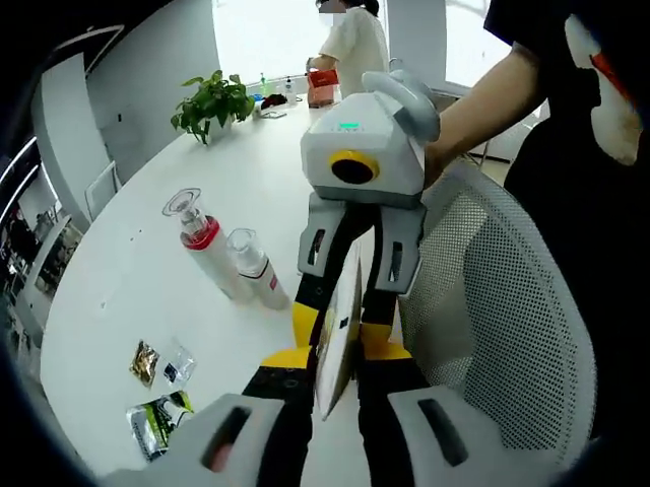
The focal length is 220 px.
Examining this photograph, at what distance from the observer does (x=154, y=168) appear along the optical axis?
0.731 metres

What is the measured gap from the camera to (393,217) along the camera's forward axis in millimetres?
147

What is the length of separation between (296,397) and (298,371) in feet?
0.061

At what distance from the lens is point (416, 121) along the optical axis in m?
0.102

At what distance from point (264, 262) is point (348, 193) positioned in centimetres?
11.6

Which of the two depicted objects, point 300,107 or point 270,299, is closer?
point 270,299

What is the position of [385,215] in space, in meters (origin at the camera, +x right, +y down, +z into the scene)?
(0.040, -0.019, 0.149)

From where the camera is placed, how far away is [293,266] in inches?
12.37

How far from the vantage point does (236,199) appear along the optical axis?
445 millimetres

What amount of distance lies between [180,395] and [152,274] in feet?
0.814

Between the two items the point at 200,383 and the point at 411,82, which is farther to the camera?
the point at 200,383

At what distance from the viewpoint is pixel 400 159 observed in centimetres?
10.2

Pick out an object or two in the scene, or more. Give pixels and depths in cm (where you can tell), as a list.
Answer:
- white skincare tube (340, 324)
- person (351, 46)
- white table (153, 294): 28.3 cm
- white mesh chair (489, 303)
- small clear bottle (256, 276)
- red collar (206, 240): 18.5 cm

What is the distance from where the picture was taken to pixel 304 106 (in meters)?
1.074

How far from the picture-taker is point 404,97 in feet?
0.321

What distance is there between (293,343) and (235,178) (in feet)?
1.497

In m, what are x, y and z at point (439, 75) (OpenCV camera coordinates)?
(1.208, -1.851, 1.598)

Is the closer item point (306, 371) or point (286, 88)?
point (306, 371)
